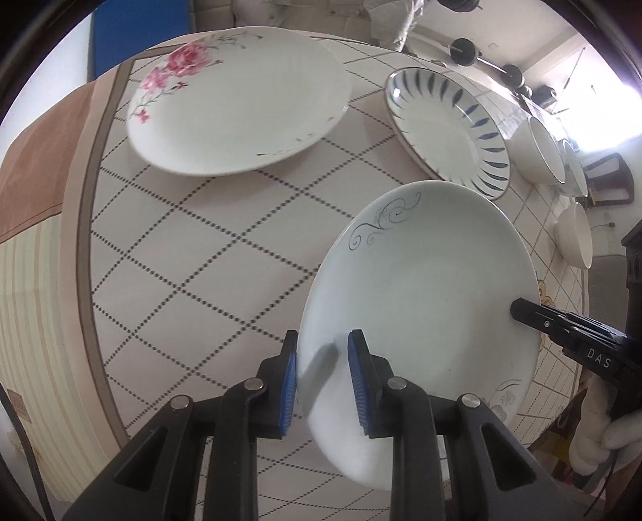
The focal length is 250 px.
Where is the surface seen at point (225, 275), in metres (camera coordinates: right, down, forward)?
(-0.072, 0.003, 0.175)

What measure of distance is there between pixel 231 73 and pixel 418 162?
217 millimetres

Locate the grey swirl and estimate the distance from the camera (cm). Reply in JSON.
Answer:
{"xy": [421, 280], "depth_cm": 14.3}

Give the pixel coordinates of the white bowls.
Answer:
[541,148]

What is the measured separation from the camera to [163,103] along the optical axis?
16.8cm

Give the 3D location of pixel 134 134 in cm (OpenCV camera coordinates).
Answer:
(-17.0, -12.5, 14.7)

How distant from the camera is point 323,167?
0.195m

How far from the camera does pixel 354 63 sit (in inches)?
8.37

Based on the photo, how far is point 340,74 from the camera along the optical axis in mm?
195

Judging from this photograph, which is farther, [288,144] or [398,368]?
[288,144]

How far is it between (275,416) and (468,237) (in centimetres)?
15.5

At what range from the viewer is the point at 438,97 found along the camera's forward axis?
0.233 meters

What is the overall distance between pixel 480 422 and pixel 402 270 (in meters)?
0.097

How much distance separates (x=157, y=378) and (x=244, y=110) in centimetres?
24.9

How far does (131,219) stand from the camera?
160mm

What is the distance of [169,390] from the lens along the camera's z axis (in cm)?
15.7

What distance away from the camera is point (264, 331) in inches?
6.99

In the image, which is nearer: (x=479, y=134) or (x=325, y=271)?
(x=325, y=271)

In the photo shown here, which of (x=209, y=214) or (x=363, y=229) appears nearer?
(x=363, y=229)
